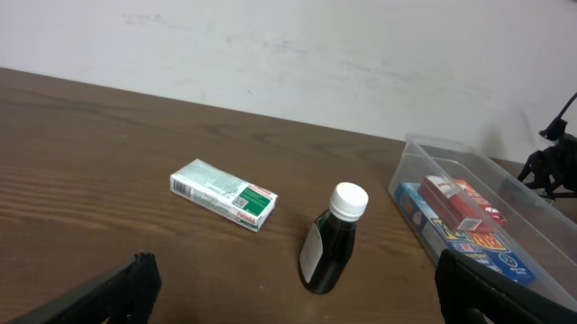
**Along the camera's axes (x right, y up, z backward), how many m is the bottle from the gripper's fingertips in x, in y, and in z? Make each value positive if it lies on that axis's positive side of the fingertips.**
[0.036, -0.038, -0.164]

